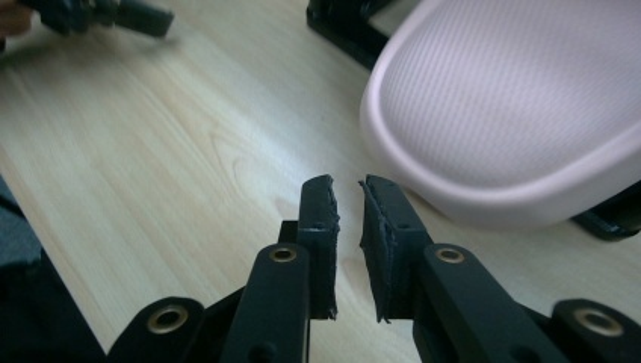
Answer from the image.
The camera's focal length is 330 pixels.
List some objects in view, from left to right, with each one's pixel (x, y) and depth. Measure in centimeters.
1. black plastic stand: [343, 23], 26.1 cm
2. black plastic stand: [617, 218], 18.1 cm

